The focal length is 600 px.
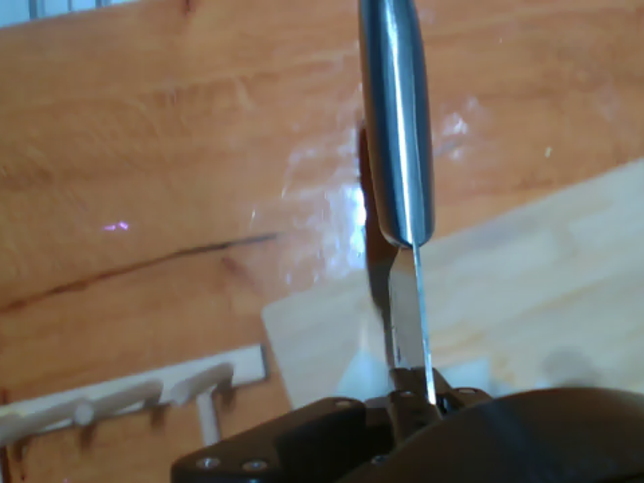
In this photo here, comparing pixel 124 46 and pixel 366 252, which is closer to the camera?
pixel 366 252

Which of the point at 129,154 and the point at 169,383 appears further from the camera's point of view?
the point at 129,154

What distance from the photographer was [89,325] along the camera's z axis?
16.55 inches

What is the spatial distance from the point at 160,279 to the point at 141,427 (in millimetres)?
100

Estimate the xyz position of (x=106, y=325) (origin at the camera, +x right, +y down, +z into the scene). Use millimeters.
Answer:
(-150, 58, 420)

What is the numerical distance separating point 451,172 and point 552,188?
0.066 m

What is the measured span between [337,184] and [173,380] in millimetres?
174

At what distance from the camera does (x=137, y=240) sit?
427 mm

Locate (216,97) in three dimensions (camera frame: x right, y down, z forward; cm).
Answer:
(-7.6, -10.4, 43.8)

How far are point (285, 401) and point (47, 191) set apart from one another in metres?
0.228

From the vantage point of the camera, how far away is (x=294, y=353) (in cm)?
39.6

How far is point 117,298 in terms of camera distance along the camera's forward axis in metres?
0.422

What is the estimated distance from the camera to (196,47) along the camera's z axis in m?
0.444

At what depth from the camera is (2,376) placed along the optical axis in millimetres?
419

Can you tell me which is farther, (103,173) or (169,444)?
(103,173)

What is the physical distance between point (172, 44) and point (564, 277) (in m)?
0.316

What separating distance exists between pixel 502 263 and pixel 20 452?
0.345m

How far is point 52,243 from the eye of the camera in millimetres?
432

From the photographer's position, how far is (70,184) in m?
0.438

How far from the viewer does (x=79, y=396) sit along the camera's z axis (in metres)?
0.410

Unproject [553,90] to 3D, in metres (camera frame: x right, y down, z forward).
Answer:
(0.157, -0.102, 0.416)
